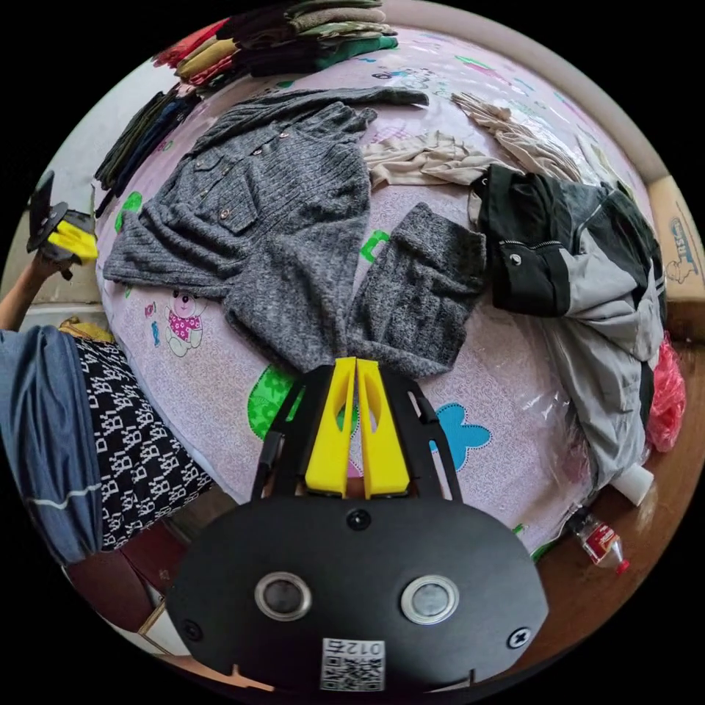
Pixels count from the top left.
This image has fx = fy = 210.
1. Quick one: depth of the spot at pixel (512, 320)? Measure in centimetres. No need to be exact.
24 cm.
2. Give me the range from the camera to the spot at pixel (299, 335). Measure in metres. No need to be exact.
0.25 m.
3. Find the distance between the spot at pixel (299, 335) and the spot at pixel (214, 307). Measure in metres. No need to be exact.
0.16 m.
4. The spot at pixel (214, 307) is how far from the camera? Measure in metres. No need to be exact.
0.27 m.
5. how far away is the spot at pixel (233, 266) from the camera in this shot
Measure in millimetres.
251 mm.
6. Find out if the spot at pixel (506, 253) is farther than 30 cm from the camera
No.
